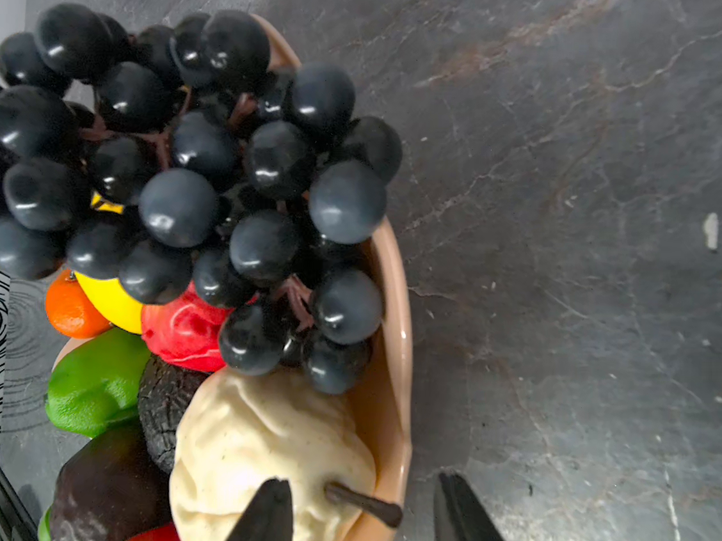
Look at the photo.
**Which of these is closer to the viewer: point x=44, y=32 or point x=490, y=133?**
Point x=44, y=32.

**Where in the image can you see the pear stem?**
x=364, y=506

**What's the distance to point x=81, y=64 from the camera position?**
Roughly 11.3 centimeters.

